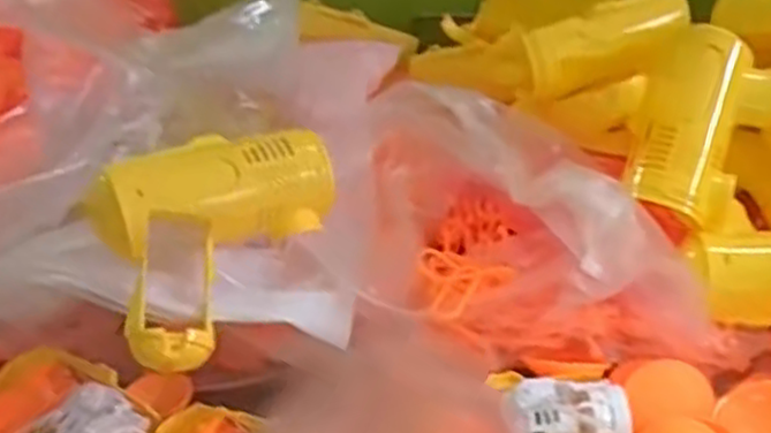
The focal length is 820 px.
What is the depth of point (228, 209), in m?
0.446
